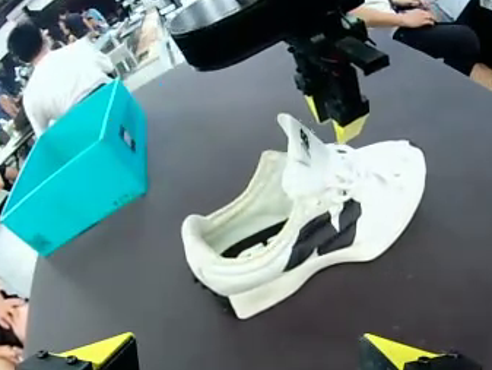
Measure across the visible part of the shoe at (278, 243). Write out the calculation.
True size ~ 22.0 cm
Edge pixels: (228, 299), (366, 146)
Size in pixels = sqrt((366 - 228)**2 + (299 - 146)**2) = 206 px
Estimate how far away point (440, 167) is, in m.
0.350
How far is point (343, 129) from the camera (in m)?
0.225
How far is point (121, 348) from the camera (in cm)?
9.4
